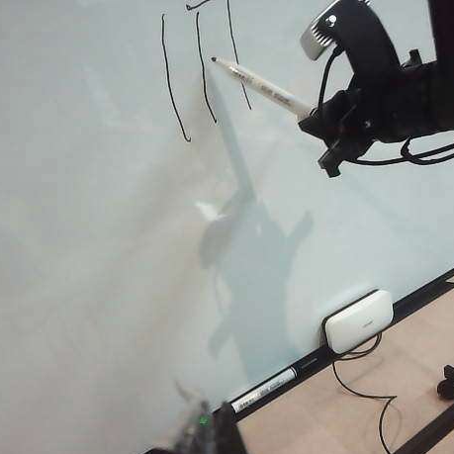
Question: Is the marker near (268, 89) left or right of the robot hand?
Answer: right

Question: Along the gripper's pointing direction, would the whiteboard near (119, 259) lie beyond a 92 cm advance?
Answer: No.

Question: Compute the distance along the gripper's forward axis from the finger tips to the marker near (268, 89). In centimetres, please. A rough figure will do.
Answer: 43

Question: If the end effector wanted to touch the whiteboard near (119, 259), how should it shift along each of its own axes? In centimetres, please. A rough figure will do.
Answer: left: 15; down: 19; forward: 37

